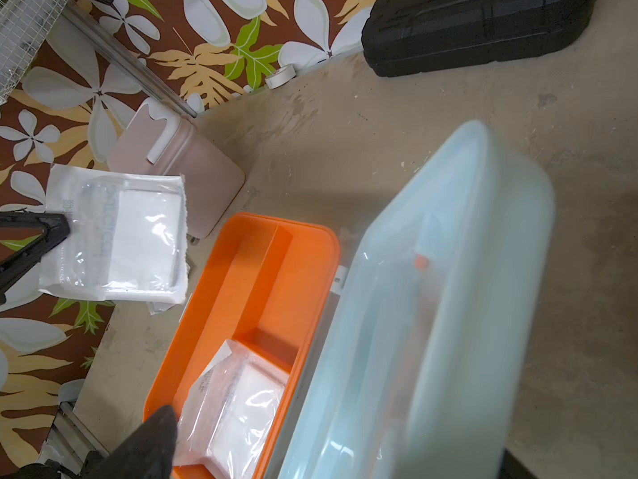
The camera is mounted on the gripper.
In this picture, how far from the camera is pixel (554, 75), in millimeters?
=> 337 mm.
Which is the more faraway one, pixel (174, 35) or pixel (29, 57)?
=> Pixel (174, 35).
pixel (570, 338) further than 500 mm from cam
Return a boolean.
=> False
What depth would a depth sensor at the camera report for pixel (239, 304), in millimeters?
=> 297 mm.
